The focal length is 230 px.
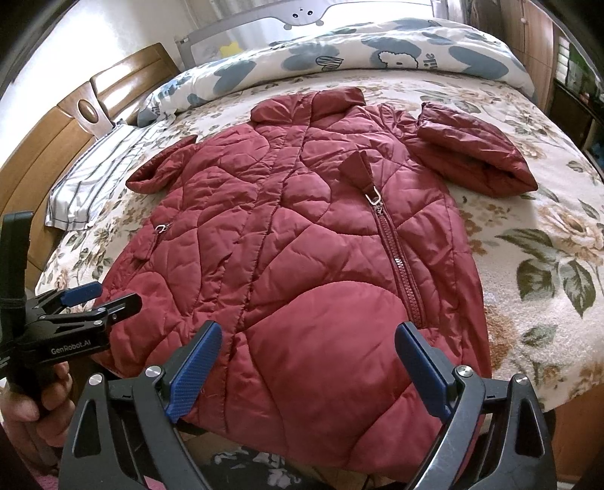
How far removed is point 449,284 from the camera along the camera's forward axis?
17.0cm

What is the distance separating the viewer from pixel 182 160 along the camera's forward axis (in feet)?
1.289

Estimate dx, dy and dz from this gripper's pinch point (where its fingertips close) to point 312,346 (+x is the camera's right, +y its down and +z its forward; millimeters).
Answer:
(3, 28, 34)

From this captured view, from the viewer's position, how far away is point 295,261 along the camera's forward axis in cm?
22.0

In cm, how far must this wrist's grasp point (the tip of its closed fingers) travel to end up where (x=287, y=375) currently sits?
6.0

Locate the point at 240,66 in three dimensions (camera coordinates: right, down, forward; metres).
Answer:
(-0.282, -0.822, 0.709)

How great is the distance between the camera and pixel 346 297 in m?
0.190

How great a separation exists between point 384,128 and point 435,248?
26.5 centimetres

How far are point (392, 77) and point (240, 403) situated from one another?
2.992 feet

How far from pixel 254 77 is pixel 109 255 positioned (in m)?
0.847

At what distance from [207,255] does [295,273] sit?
117 mm

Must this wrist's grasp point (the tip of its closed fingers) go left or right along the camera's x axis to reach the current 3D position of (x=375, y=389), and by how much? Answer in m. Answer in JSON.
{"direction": "right", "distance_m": 0.047}

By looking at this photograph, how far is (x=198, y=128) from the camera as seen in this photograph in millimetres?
653

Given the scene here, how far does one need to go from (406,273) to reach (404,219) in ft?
0.211

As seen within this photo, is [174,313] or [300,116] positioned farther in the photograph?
[300,116]

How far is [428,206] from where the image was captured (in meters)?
0.221

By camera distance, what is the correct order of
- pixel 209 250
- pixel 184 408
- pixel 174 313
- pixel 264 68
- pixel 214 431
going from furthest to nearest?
1. pixel 264 68
2. pixel 209 250
3. pixel 174 313
4. pixel 214 431
5. pixel 184 408

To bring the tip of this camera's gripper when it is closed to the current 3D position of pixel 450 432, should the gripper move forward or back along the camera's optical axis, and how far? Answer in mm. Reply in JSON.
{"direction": "back", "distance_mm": 87}

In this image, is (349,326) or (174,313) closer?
(349,326)

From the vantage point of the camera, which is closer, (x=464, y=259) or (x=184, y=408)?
(x=184, y=408)

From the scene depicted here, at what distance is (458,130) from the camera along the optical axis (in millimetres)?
238

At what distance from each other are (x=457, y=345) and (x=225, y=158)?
0.427 metres

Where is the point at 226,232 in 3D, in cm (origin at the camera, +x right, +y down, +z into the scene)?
(-9.7, -3.2, 27.1)

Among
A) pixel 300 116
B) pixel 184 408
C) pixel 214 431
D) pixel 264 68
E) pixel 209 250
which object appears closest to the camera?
pixel 184 408

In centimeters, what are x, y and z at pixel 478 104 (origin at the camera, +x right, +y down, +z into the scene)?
(49.2, -44.3, 41.3)

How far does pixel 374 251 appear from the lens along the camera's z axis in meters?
0.218

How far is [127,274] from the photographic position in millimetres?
283
